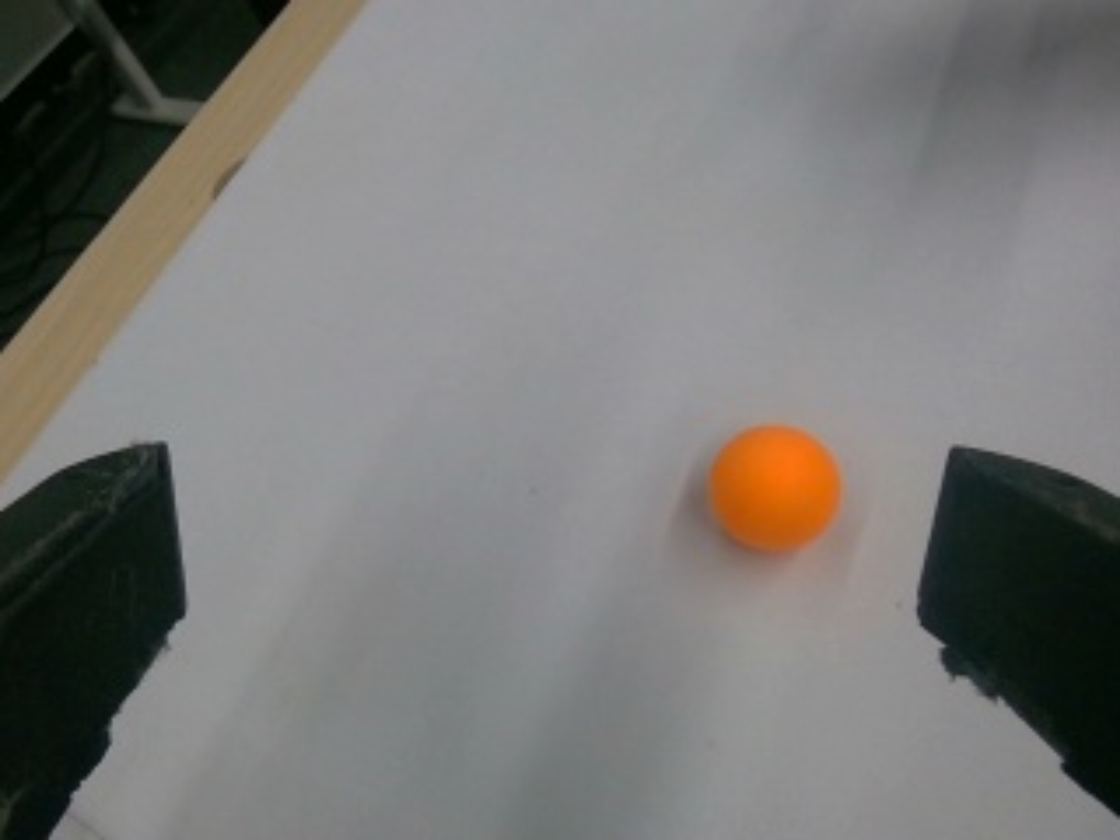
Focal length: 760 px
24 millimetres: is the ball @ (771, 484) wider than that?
Yep
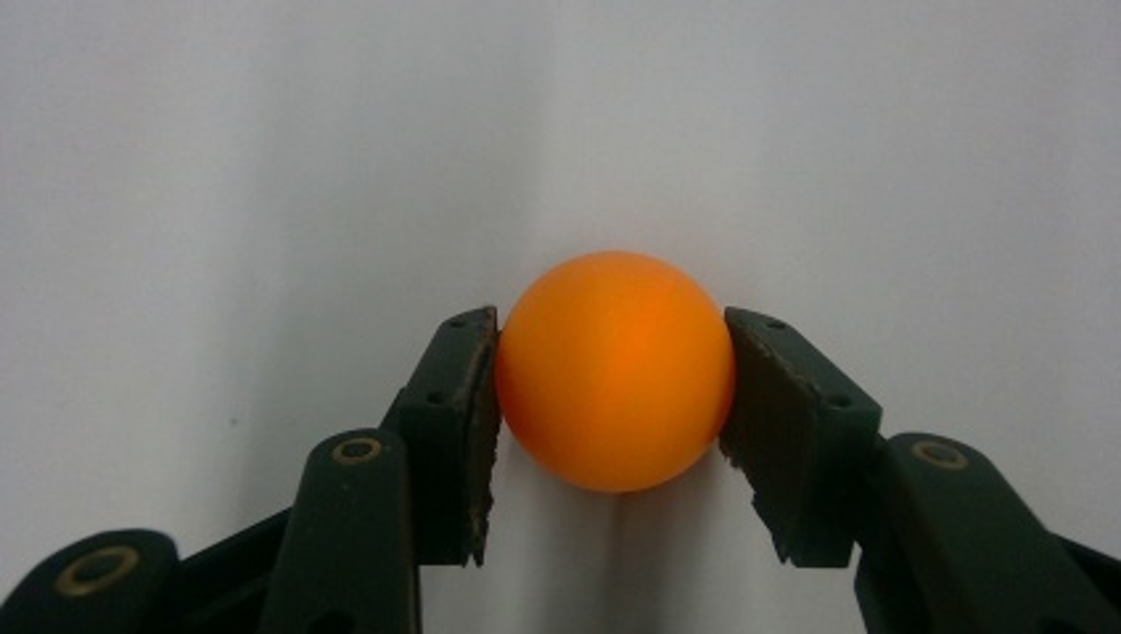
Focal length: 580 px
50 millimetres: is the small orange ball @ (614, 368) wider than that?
Nope
